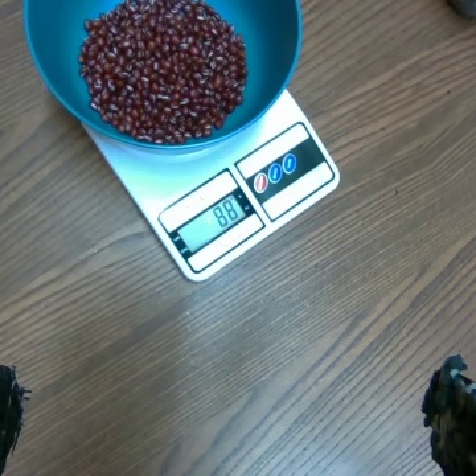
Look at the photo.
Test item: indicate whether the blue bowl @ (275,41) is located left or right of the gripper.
Should be right.
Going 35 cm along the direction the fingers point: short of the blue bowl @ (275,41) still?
no
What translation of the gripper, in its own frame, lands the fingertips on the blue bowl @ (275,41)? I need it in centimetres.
You'd move 3.1 cm to the right, 6.4 cm up and 25.7 cm forward.
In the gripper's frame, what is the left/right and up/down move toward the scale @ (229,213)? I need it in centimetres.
The in-plane displacement from the gripper axis to the scale @ (229,213) amounts to 0.1 cm to the left and 5.8 cm down.
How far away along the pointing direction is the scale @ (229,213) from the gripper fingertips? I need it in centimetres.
It's 24.0 cm.
